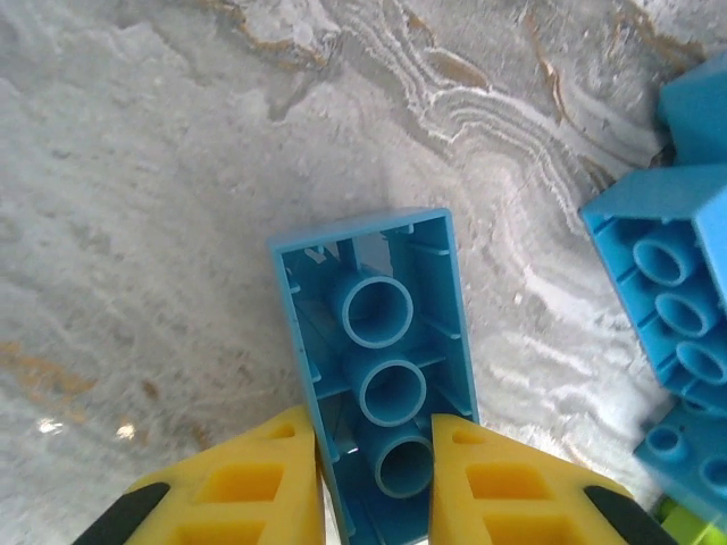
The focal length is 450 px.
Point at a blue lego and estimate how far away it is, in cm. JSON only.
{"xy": [410, 358], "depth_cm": 9.2}
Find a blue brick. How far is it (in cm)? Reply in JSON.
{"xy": [683, 451], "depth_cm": 12.2}
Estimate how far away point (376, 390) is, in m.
0.091
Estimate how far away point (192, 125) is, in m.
0.087
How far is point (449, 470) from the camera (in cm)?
6.7
